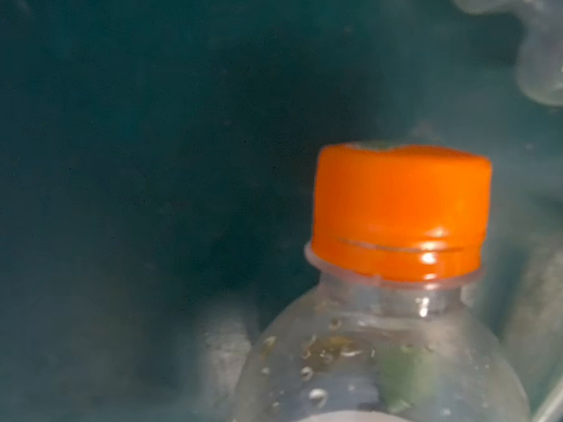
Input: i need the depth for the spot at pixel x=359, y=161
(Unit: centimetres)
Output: That's 6.8 cm.
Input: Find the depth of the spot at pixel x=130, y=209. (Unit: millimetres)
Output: Approximately 106 mm.
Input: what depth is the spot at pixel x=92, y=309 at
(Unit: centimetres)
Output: The camera is 11.1 cm from the spot at pixel x=92, y=309.
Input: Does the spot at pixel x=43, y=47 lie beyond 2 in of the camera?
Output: yes
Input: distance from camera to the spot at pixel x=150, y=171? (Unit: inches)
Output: Around 4.1 in.
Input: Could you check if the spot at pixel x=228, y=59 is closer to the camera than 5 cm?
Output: no
